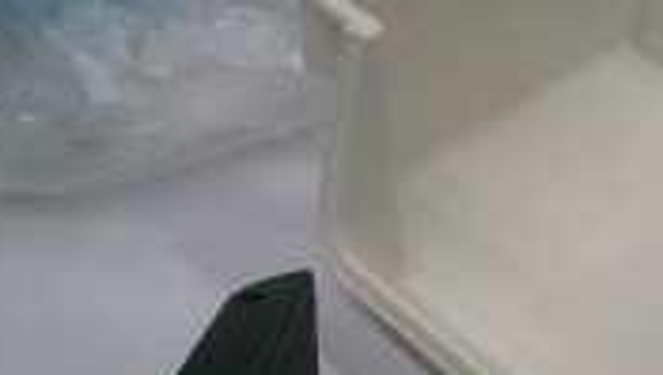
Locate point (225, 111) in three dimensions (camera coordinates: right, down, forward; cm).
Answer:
(-2.9, -2.1, 24.6)

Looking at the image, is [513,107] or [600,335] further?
[513,107]

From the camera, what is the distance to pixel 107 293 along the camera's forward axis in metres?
0.239

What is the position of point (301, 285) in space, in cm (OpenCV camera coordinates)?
(-0.3, 1.1, 9.5)

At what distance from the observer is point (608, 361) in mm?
216

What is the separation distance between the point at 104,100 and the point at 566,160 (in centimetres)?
14.7

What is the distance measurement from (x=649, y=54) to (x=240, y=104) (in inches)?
6.81

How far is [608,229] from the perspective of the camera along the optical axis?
0.830 ft

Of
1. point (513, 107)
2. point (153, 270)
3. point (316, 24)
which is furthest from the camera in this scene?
point (513, 107)

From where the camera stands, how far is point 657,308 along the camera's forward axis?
23.0 centimetres

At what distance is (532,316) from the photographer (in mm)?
228

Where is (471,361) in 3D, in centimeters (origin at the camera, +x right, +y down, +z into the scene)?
(3.3, 4.1, 18.9)

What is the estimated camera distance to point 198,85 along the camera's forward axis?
0.784 ft

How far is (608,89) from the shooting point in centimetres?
30.6

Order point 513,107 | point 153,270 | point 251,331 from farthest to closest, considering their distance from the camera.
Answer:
point 513,107 → point 153,270 → point 251,331

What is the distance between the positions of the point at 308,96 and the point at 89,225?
77 millimetres

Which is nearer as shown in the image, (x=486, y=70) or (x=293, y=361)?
(x=293, y=361)

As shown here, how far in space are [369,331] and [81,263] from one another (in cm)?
8.6

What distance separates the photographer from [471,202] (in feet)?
0.858

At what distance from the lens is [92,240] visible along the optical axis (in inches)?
9.99

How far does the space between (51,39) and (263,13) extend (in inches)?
2.23

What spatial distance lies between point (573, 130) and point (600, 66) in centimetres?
4.2

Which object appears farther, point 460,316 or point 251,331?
point 460,316
